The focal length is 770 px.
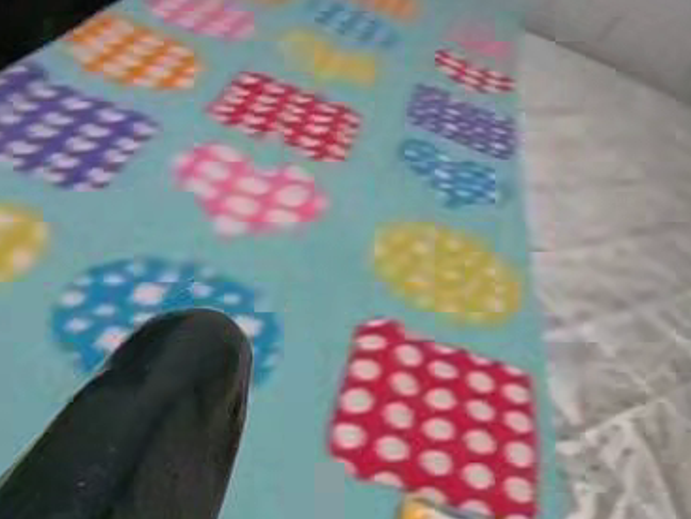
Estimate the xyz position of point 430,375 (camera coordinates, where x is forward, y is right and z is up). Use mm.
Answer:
(499, 56, -76)

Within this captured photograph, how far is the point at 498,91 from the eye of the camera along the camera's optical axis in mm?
1013

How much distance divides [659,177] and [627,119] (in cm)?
19.4

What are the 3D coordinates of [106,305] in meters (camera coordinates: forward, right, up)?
(0.465, -0.136, -0.028)

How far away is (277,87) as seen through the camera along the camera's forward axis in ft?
2.590

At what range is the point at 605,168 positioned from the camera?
0.933m

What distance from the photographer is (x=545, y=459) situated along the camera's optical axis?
471 mm

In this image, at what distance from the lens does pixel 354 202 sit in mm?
654

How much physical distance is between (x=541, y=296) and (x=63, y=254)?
0.363 m

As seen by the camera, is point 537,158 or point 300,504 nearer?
point 300,504

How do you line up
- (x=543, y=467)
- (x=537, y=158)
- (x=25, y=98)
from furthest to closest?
(x=537, y=158)
(x=25, y=98)
(x=543, y=467)

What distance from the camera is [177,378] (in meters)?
0.082

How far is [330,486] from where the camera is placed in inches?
15.75

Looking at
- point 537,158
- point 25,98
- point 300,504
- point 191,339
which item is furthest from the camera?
point 537,158

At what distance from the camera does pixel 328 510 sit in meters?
0.384

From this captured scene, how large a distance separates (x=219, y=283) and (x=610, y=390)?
0.293m

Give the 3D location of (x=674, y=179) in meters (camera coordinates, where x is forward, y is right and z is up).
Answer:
(0.993, 0.441, 0.108)

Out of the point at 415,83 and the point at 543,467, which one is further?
the point at 415,83

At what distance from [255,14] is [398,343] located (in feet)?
1.786

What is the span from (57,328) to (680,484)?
40.0cm

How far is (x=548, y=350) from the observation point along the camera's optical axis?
568 mm

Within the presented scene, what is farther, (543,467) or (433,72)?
(433,72)

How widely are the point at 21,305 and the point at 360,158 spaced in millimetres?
358
